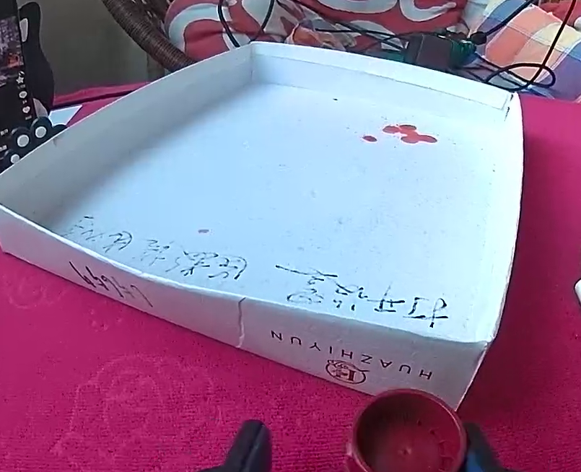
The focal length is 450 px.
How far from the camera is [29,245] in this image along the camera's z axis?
0.614 ft

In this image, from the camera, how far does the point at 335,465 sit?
12.7 centimetres

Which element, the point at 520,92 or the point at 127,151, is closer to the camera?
the point at 127,151

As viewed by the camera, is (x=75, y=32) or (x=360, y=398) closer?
(x=360, y=398)

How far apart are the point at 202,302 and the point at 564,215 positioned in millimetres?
233

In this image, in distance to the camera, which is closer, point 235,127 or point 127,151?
point 127,151

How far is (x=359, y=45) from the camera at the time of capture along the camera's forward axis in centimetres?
76.5

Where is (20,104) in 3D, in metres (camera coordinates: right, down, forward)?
(-0.188, -0.100, 0.260)

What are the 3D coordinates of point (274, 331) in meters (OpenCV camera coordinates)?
(-0.005, 0.030, 0.139)

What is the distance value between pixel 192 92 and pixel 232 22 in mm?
156

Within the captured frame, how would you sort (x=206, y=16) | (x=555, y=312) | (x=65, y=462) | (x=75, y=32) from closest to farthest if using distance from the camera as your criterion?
(x=65, y=462), (x=555, y=312), (x=206, y=16), (x=75, y=32)

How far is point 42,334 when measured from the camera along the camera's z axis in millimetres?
172

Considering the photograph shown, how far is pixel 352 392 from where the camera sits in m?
0.150

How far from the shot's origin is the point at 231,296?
134 mm

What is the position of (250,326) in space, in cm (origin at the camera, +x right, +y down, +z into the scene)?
(-1.3, 2.9, 14.2)

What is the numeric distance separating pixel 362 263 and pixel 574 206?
17.1 cm

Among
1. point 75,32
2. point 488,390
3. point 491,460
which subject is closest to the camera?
point 491,460

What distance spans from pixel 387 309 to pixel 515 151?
5.44 inches

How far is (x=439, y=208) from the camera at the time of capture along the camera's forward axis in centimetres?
24.4

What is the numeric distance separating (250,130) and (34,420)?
0.804 feet

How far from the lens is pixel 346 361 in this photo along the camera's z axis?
137mm

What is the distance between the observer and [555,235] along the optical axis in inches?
9.06

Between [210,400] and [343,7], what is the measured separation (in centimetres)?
78.7
